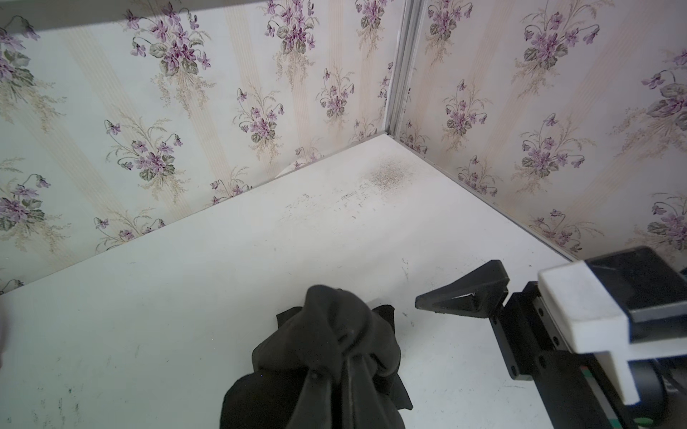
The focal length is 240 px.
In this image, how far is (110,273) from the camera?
45.3 centimetres

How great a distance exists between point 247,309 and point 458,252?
1.387ft

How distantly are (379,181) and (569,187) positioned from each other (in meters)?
0.41

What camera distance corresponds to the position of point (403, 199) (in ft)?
1.96

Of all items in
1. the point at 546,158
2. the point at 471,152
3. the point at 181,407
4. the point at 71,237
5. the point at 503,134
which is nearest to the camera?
the point at 181,407

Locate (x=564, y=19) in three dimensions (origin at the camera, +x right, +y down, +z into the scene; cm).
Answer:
(40.5, -32.3, 43.3)

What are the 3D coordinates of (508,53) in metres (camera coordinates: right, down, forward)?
(0.364, -0.315, 0.516)

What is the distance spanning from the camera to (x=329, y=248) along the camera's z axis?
50.0 cm

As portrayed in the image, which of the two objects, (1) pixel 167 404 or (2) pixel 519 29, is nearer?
(1) pixel 167 404

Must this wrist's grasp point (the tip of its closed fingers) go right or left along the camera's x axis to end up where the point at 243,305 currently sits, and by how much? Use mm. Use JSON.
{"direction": "left", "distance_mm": 165}

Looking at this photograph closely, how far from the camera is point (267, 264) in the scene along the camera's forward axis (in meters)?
0.47

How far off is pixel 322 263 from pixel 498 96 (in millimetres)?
542

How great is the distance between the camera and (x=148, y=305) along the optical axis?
41.6cm

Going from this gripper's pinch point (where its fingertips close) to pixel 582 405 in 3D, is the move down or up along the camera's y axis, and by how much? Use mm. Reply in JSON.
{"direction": "down", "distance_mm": 56}

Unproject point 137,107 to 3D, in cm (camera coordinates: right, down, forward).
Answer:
(-36.1, -17.5, 43.3)

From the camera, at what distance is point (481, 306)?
0.730 feet

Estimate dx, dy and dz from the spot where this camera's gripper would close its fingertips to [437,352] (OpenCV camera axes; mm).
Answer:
(157, 159, 288)

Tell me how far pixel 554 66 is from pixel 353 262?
1.740 feet

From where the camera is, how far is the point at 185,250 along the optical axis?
0.49m

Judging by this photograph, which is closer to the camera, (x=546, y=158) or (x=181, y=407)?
(x=181, y=407)

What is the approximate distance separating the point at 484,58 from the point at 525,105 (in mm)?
137

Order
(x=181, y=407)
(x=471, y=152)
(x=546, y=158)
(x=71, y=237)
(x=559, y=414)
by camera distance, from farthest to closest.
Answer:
(x=471, y=152)
(x=546, y=158)
(x=71, y=237)
(x=181, y=407)
(x=559, y=414)

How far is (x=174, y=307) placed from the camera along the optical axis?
16.37 inches

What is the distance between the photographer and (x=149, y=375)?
352mm

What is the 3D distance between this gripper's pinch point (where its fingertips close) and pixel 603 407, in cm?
16.6

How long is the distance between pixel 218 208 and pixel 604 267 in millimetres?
608

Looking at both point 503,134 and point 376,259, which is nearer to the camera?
point 376,259
